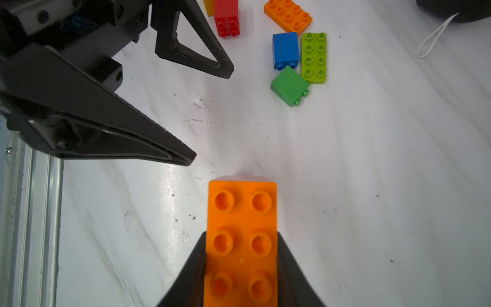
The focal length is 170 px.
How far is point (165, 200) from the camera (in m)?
0.229
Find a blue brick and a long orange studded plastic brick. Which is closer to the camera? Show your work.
Blue brick: at (285, 49), depth ≈ 22.3 cm
Long orange studded plastic brick: at (242, 225), depth ≈ 7.0 cm
Comparison: 7.0 < 22.3
Closer to the camera: long orange studded plastic brick
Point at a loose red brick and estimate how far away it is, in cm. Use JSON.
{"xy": [226, 18], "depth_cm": 22.1}
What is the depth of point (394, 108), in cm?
21.8
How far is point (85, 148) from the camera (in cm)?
9.7
